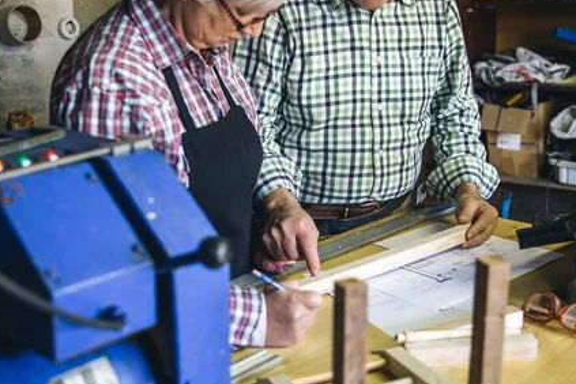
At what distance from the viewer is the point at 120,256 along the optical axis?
30.0 inches

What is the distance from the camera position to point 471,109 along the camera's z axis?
7.34 feet

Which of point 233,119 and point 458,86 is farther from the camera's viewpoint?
point 458,86

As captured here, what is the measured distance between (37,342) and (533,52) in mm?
3747

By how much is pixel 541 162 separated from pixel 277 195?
103 inches

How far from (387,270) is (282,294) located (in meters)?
0.38

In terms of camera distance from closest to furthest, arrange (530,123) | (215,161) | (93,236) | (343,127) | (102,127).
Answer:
(93,236) < (102,127) < (215,161) < (343,127) < (530,123)

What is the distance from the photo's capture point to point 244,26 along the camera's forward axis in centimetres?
139

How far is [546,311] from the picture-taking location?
135 cm

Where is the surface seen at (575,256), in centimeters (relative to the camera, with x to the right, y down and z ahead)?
(63, 14, 148)

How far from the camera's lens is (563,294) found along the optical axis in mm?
1421

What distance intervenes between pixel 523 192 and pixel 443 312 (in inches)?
115

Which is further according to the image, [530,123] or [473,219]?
[530,123]

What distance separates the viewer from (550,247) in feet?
5.59

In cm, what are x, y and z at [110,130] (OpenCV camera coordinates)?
(-31, -11, 122)

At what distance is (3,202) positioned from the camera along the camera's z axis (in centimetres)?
73

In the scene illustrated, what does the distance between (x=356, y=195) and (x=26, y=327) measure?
4.96ft

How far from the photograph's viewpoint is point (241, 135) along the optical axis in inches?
61.5

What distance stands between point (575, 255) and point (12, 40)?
8.74 ft

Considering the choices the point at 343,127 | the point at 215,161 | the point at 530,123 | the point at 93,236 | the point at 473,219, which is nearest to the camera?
the point at 93,236

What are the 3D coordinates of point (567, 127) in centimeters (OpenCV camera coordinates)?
(158, -37, 378)

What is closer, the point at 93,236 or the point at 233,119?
the point at 93,236

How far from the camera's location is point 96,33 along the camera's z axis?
134 centimetres
